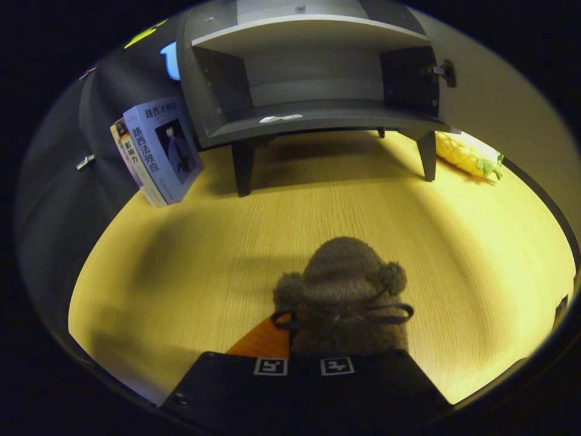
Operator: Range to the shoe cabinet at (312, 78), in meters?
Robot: 0.382 meters
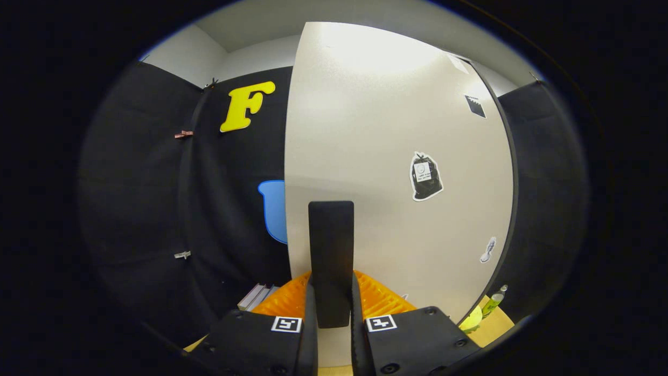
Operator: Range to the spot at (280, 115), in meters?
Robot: 0.691 meters
